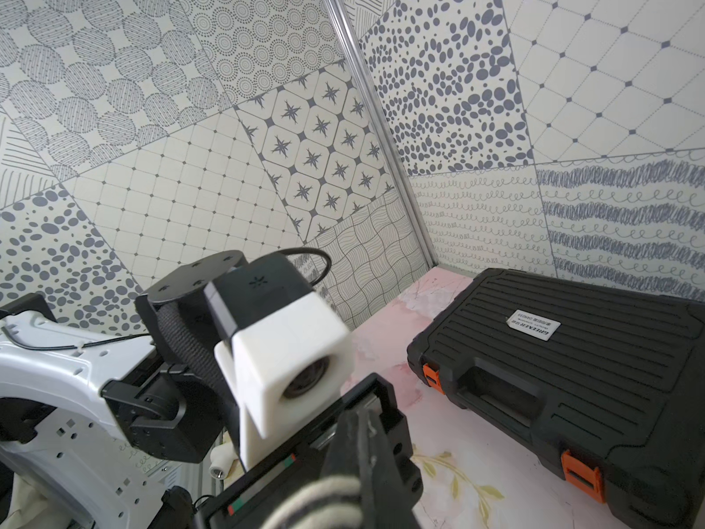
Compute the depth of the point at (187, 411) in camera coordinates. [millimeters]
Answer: 205
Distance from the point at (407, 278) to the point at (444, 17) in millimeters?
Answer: 635
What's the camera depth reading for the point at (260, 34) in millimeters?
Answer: 660
